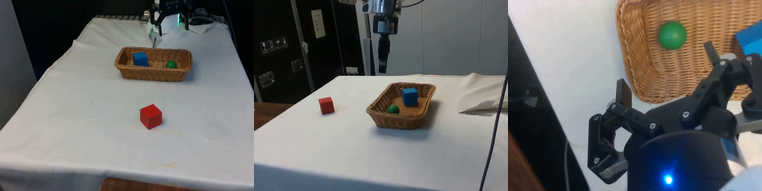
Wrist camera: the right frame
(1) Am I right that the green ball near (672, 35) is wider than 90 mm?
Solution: No.
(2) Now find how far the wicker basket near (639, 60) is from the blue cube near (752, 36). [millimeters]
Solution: 174 mm.
